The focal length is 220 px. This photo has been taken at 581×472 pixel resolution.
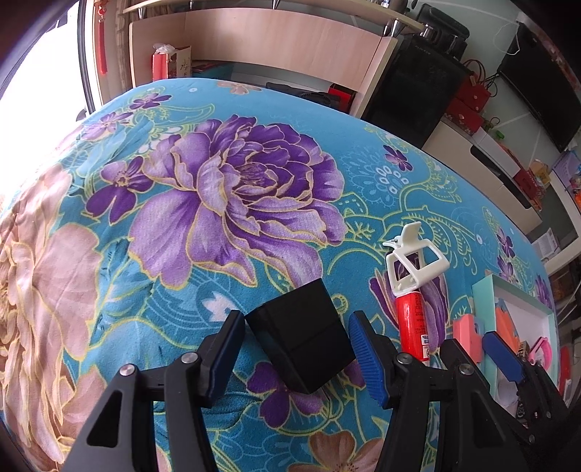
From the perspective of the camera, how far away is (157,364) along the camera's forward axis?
99 millimetres

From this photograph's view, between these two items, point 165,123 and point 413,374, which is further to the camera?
point 165,123

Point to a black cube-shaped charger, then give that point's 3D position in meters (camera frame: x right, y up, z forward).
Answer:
(299, 335), at (0.002, -0.037, 0.100)

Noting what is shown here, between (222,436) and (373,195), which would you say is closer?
(222,436)

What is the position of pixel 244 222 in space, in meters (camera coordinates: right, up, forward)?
(-0.037, 0.025, 0.160)

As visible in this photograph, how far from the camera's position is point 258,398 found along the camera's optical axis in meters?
0.105

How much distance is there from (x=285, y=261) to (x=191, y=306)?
2.70 inches

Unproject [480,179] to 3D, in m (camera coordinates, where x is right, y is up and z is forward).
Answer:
(1.170, 0.483, 0.982)

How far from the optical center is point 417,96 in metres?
0.764

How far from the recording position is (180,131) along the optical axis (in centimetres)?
19.3

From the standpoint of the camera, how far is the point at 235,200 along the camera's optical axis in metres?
0.166

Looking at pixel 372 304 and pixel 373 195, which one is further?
pixel 373 195

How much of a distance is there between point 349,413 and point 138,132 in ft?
1.079

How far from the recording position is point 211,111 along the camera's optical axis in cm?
22.2

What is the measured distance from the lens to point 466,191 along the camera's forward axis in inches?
10.69

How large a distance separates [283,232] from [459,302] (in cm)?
18.5

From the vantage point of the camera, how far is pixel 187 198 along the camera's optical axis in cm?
15.6

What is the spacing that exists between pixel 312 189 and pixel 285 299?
119mm
